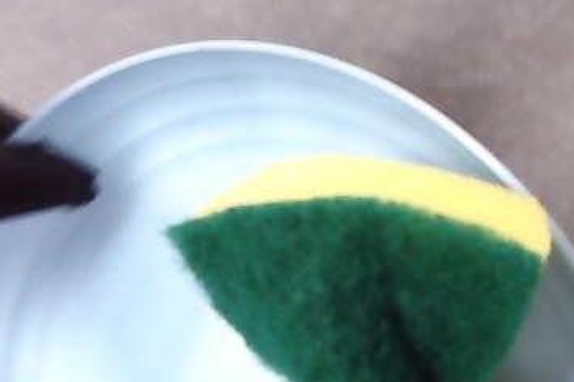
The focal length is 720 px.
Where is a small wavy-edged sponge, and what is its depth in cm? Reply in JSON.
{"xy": [376, 278], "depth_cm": 12.3}
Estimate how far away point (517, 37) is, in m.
0.40
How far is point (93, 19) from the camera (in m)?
0.48
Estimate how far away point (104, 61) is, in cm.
46.4
